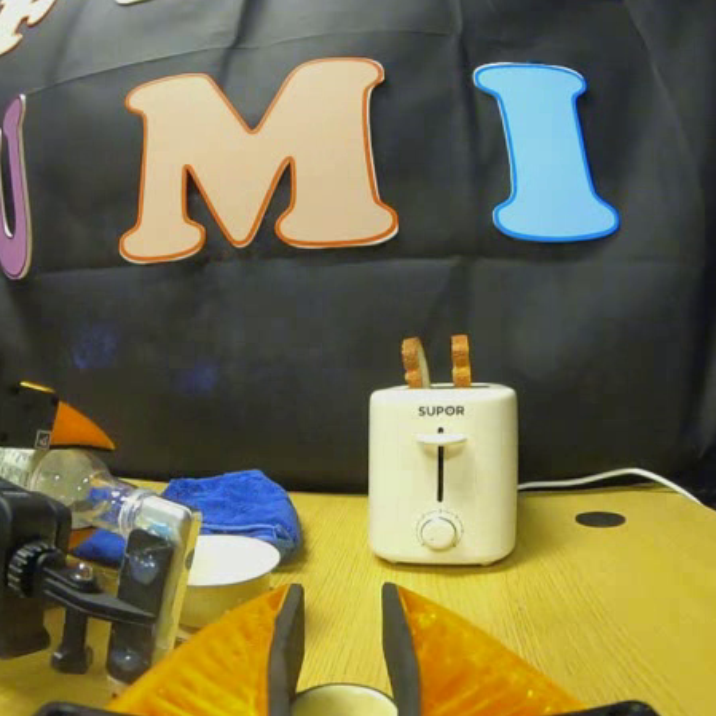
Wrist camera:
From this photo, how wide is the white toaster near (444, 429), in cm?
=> Roughly 12.6 centimeters.
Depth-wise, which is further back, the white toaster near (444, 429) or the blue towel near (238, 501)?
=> The blue towel.
